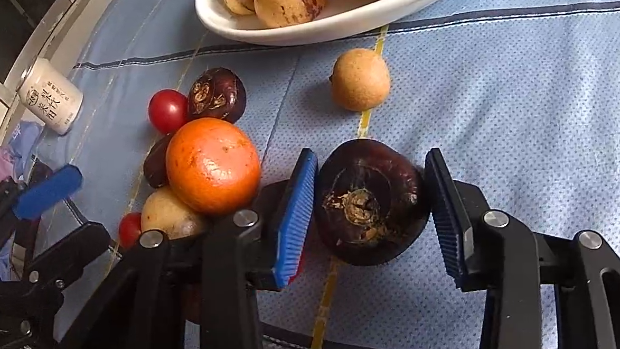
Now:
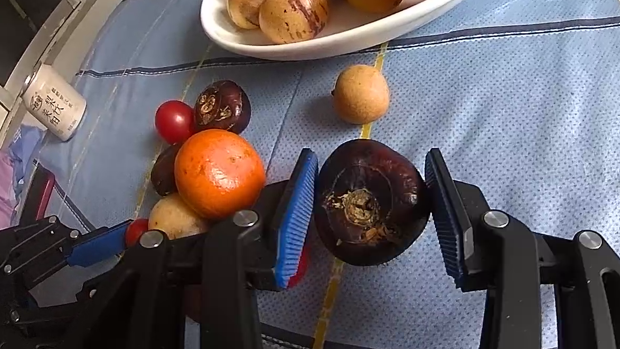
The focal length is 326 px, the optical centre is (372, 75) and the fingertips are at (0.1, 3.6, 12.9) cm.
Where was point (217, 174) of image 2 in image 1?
[209, 165]
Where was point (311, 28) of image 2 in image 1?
[308, 11]
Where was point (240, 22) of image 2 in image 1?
[235, 8]
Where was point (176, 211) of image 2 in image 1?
[169, 204]
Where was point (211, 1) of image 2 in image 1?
out of view
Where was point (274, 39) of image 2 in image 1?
[270, 24]
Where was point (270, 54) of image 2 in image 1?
[265, 39]
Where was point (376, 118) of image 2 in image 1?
[376, 105]
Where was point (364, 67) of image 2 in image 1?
[362, 51]
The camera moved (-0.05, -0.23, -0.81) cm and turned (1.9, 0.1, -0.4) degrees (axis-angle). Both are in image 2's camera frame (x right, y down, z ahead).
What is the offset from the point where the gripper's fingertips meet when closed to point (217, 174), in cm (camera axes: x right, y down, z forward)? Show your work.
Match in image 1: (209, 165)
Lens distortion: too large to triangulate
Estimated depth ≈ 12.5 cm
Right of the camera ≈ -6.7 cm
Down from the camera ≈ 4.3 cm
From the fingertips = (right, down, depth) - fingertips = (-6.7, 4.3, 12.5) - (0.1, 3.6, 12.9) = (-6.8, 0.7, -0.4) cm
Is that point where the fingertips would close? no
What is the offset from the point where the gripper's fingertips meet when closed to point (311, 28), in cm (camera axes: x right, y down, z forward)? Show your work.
Match in image 1: (308, 11)
Lens distortion: small
With the camera's turn undone = (308, 11) rotated by (-1.9, -0.1, 0.4) degrees = (308, 22)
Parallax in y = 22 - 28 = -6 px, too small to triangulate
Estimated depth ≈ 18.9 cm
Right of the camera = (x - centre x) * depth / focal length = (311 - 372) * 18.9 / 326 = -3.5 cm
Down from the camera = (y - centre y) * depth / focal length = (28 - 75) * 18.9 / 326 = -2.7 cm
From the fingertips = (right, down, depth) - fingertips = (-3.5, -2.7, 18.9) - (0.1, 3.6, 12.9) = (-3.6, -6.3, 6.0) cm
Is that point where the fingertips would close? no
